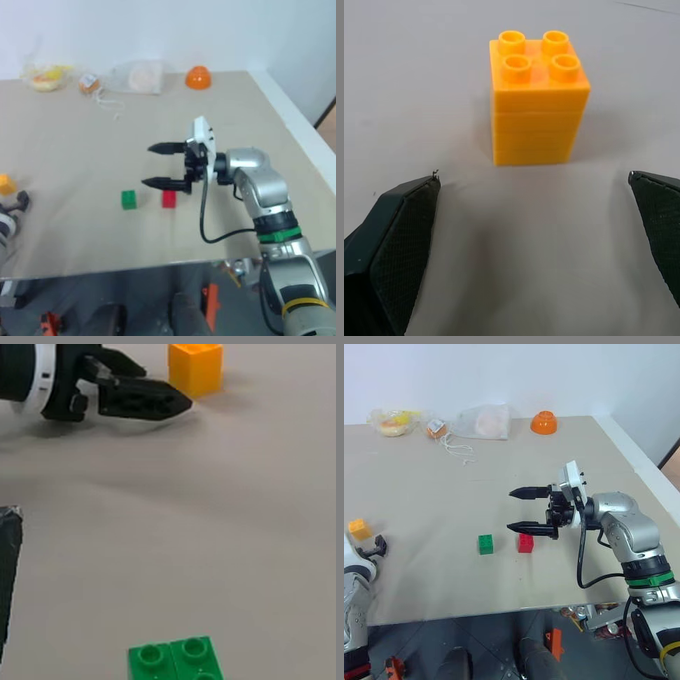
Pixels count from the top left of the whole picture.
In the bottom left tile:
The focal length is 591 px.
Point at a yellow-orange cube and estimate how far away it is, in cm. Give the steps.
Pixel: (194, 360)
Edge pixels: (168, 364), (222, 364)
Apparent span = 222 - 168 = 54 px
Physical span: about 4.2 cm
Depth = focal length * physical span / apparent span = 591 * 4.2 / 54 = 46.0 cm
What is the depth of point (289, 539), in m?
0.314
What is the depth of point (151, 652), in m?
0.204
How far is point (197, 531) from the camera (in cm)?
31.9
